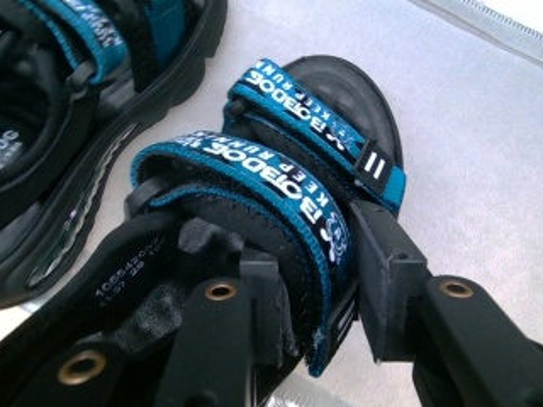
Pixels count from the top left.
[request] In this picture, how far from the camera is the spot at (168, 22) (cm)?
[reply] Depth: 15.1 cm.
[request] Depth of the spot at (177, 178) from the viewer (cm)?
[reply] I'd estimate 9.2 cm.
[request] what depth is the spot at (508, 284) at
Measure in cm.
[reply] The depth is 16.4 cm.
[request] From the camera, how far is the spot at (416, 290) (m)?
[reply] 0.071 m, roughly.
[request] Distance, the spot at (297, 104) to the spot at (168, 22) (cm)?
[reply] Somewhere around 8.0 cm.
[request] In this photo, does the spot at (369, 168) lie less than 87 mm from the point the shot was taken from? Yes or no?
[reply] No.
